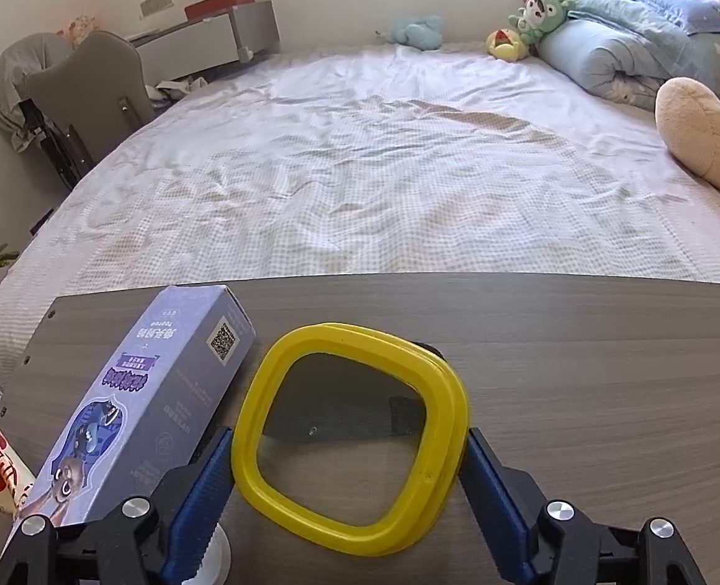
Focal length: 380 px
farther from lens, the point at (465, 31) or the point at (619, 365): The point at (465, 31).
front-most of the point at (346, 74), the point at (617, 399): The point at (617, 399).
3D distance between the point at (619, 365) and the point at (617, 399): 0.019 meters.
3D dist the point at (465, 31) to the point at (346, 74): 0.709 meters.
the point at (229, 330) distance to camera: 0.150 meters.
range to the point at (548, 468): 0.117 meters.
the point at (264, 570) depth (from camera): 0.102 meters.
